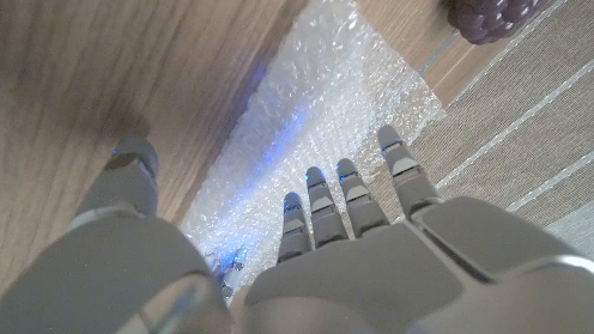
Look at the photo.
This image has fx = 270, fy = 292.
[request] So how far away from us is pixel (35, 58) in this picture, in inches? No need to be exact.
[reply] 4 in
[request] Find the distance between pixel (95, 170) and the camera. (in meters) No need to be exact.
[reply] 0.14 m
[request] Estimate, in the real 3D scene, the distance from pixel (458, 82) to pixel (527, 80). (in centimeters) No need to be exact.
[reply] 14 cm
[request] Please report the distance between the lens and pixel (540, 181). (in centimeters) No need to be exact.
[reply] 46 cm
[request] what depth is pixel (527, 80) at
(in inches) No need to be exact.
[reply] 19 in
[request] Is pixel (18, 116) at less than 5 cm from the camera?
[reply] no
